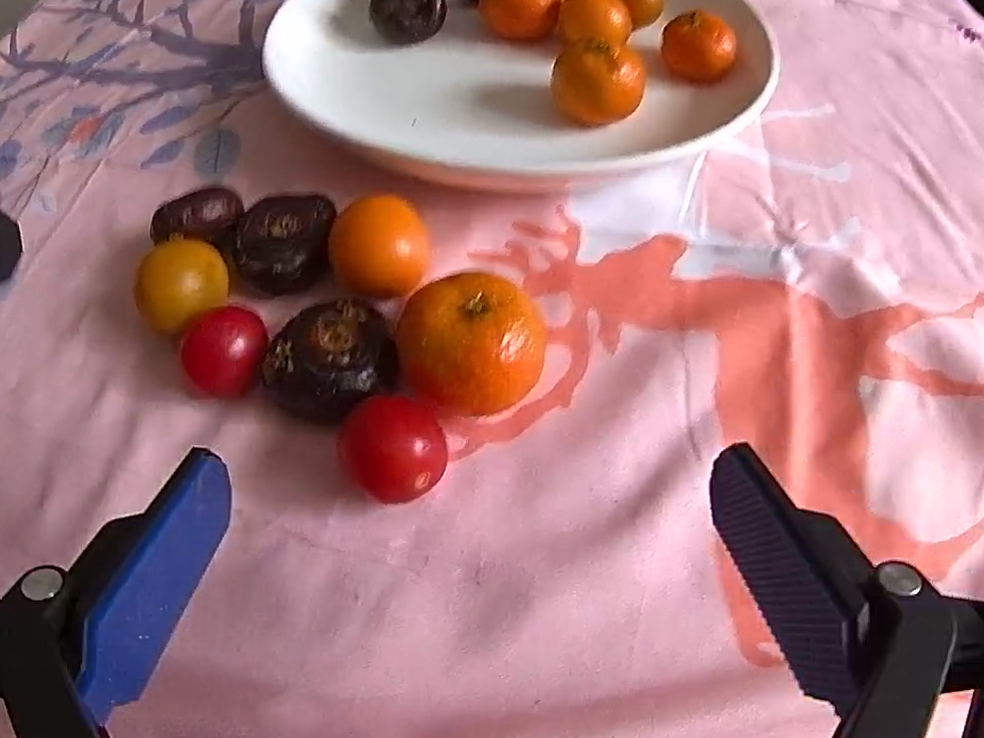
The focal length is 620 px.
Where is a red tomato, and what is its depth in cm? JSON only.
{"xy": [391, 439], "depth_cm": 16.4}
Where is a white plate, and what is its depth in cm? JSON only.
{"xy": [458, 108], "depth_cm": 27.8}
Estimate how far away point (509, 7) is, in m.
0.292
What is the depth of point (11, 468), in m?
0.178
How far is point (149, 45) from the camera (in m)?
0.366
